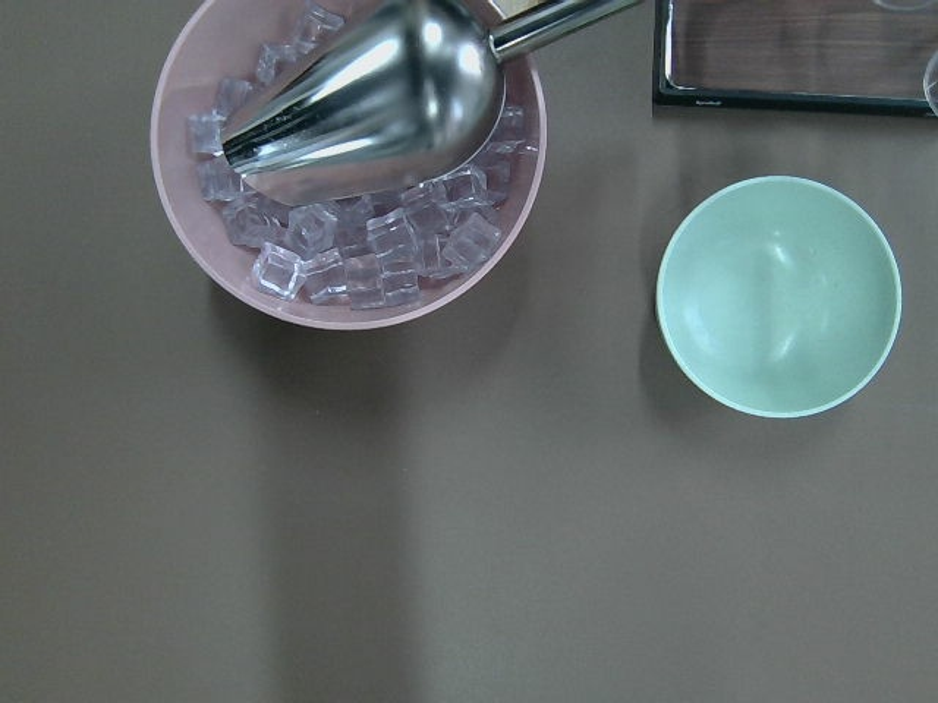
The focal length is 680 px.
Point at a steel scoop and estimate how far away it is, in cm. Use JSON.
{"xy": [389, 106], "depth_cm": 32.6}
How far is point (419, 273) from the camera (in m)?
0.378
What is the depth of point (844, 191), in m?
0.431
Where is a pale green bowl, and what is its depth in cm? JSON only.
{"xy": [780, 289], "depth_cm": 42.2}
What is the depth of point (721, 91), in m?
0.425
